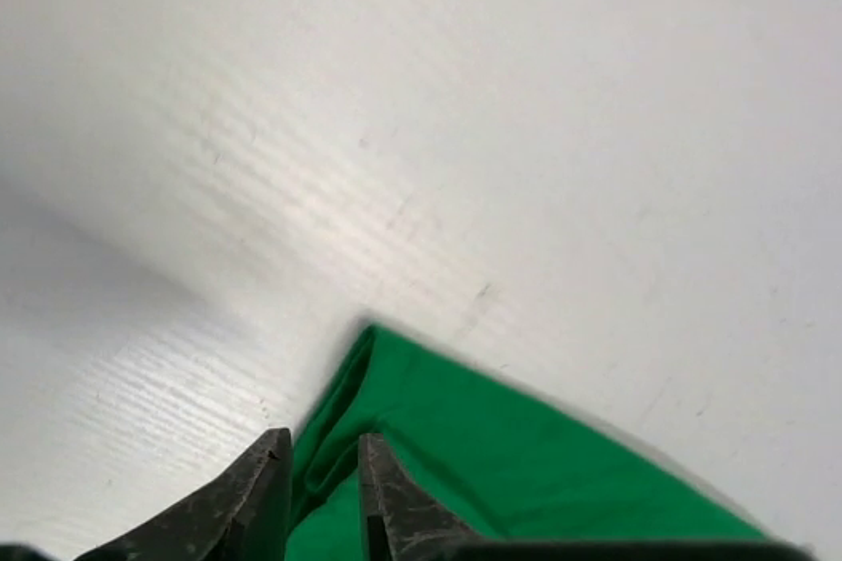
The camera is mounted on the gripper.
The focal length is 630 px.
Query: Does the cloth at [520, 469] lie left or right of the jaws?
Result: Relative to the end effector, the cloth falls on the right.
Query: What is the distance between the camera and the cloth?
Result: The camera sees the cloth at a depth of 249 millimetres.
